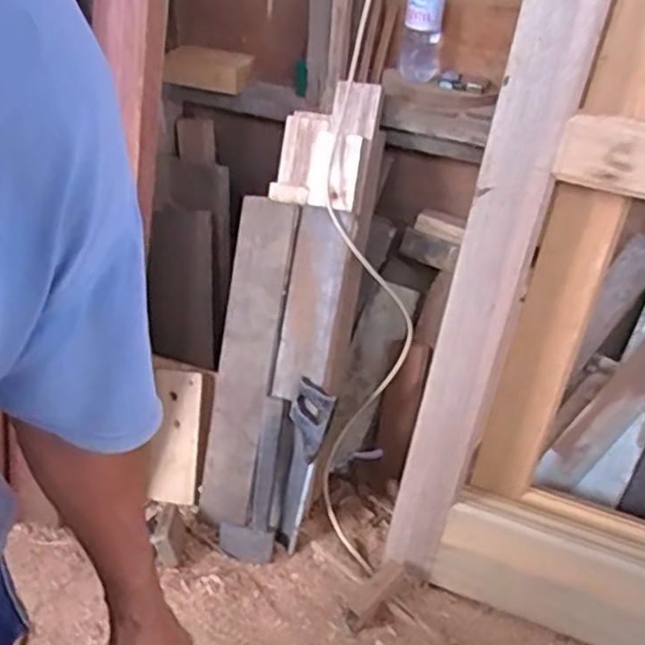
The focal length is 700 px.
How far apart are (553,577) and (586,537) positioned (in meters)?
0.091

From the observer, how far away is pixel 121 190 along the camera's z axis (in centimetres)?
32.4

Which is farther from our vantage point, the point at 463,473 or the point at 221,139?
the point at 221,139

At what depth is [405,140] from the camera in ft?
4.529

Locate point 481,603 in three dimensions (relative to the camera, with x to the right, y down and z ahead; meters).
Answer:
(0.293, 0.519, 1.293)

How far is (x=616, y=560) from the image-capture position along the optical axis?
1213 mm

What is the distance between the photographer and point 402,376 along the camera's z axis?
1.573m

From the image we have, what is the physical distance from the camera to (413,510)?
1.282m

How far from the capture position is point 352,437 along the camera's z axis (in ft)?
5.171

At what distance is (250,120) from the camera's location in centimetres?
150.7

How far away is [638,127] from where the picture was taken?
3.025 ft

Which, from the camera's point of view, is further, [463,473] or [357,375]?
[357,375]

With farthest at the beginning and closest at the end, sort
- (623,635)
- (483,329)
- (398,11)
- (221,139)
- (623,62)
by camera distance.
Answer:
(221,139)
(398,11)
(623,635)
(483,329)
(623,62)

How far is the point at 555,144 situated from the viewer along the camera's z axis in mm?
950

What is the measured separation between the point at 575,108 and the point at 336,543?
91.2 cm

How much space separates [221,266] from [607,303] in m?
0.840

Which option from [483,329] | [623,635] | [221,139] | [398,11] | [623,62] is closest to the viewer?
[623,62]

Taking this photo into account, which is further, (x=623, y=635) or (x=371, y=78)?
(x=371, y=78)

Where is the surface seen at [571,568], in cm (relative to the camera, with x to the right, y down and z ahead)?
(43.4, 42.9, 122.1)

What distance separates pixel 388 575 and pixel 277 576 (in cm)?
22.1

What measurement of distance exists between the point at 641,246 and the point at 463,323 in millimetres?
538

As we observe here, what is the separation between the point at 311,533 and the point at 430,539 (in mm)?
260

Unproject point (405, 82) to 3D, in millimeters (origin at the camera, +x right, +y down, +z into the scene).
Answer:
(165, -477, 1396)
